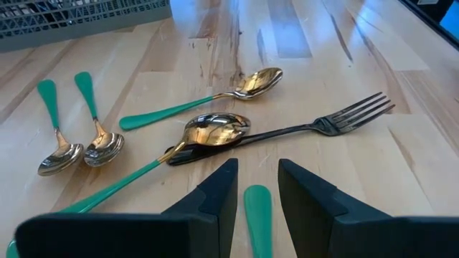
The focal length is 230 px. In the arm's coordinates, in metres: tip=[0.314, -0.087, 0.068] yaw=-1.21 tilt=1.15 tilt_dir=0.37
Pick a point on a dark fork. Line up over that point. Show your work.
Dark fork: pixel (337, 124)
Spot straight below the gripper: (248, 230)
Gap right in the picture ≈ 0.087 m
Gap up in the picture ≈ 0.094 m
Picture right, in the arm's axes = (cos(yaw), sin(yaw)) = (cos(-1.21), sin(-1.21)) = (0.353, -0.936)
Picture up, in the arm's axes = (-sin(yaw), cos(yaw)) = (0.936, 0.353)
Move = gap right × picture right + gap up × picture up = 0.087 × (0.353, -0.936) + 0.094 × (0.936, 0.353) = (0.119, -0.048) m
Target = tip + move = (0.314, -0.087) + (0.119, -0.048) = (0.433, -0.135) m
Distance to move = √(0.119² + (-0.048)²) = 0.128 m
Lined up before moving (within 0.02 m)? 0.128 ≥ 0.02, so no
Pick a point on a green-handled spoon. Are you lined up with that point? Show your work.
Green-handled spoon: pixel (262, 81)
Spot straight below the gripper: (248, 230)
Gap right in the picture ≈ 0.021 m
Gap up in the picture ≈ 0.148 m
Picture right, in the arm's axes = (cos(yaw), sin(yaw)) = (cos(-1.21), sin(-1.21)) = (0.353, -0.936)
Picture up, in the arm's axes = (-sin(yaw), cos(yaw)) = (0.936, 0.353)
Move = gap right × picture right + gap up × picture up = 0.021 × (0.353, -0.936) + 0.148 × (0.936, 0.353) = (0.146, 0.033) m
Target = tip + move = (0.314, -0.087) + (0.146, 0.033) = (0.460, -0.054) m
Distance to move = √(0.146² + 0.033²) = 0.150 m
Lined up (within 0.02 m)? 0.150 ≥ 0.02, so no
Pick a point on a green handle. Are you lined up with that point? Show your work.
Green handle: pixel (257, 196)
Spot straight below the gripper: (248, 230)
Gap right in the picture ≈ 0.007 m
Gap up in the picture ≈ 0.024 m
Picture right, in the arm's axes = (cos(yaw), sin(yaw)) = (cos(-1.21), sin(-1.21)) = (0.353, -0.936)
Picture up, in the arm's axes = (-sin(yaw), cos(yaw)) = (0.936, 0.353)
Move = gap right × picture right + gap up × picture up = 0.007 × (0.353, -0.936) + 0.024 × (0.936, 0.353) = (0.025, 0.002) m
Target = tip + move = (0.314, -0.087) + (0.025, 0.002) = (0.339, -0.085) m
Distance to move = √(0.025² + 0.002²) = 0.025 m
Lined up (within 0.02 m)? 0.025 ≥ 0.02, so no
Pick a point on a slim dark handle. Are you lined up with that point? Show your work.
Slim dark handle: pixel (195, 153)
Spot straight below the gripper: (248, 230)
Gap right in the picture ≈ -0.042 m
Gap up in the picture ≈ 0.063 m
Picture right, in the arm's axes = (cos(yaw), sin(yaw)) = (cos(-1.21), sin(-1.21)) = (0.353, -0.936)
Picture up, in the arm's axes = (-sin(yaw), cos(yaw)) = (0.936, 0.353)
Move = gap right × picture right + gap up × picture up = -0.042 × (0.353, -0.936) + 0.063 × (0.936, 0.353) = (0.044, 0.062) m
Target = tip + move = (0.314, -0.087) + (0.044, 0.062) = (0.358, -0.025) m
Distance to move = √(0.044² + 0.062²) = 0.076 m
Lined up (within 0.02 m)? 0.076 ≥ 0.02, so no
